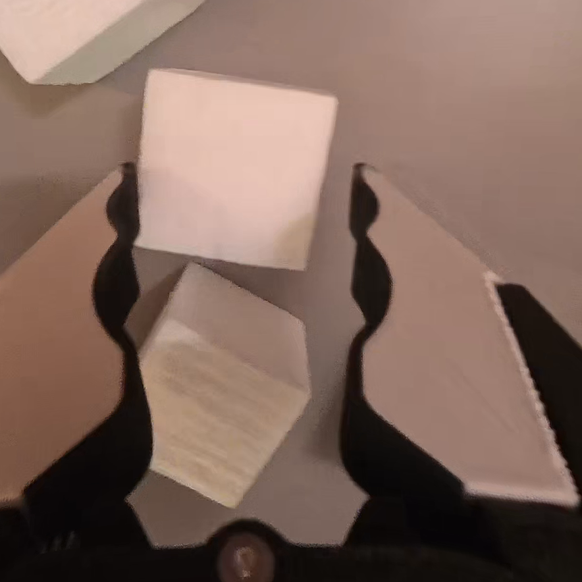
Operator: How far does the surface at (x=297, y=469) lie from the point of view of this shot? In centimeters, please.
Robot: 23.6 centimetres
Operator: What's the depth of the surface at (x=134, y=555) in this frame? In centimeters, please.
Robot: 5.5 centimetres
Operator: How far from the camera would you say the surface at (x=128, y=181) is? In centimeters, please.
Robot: 11.9 centimetres
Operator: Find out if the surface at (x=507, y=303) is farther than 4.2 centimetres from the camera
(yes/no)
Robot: yes
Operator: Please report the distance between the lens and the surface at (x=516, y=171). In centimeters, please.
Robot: 18.9 centimetres
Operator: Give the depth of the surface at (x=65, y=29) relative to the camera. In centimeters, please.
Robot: 12.1 centimetres
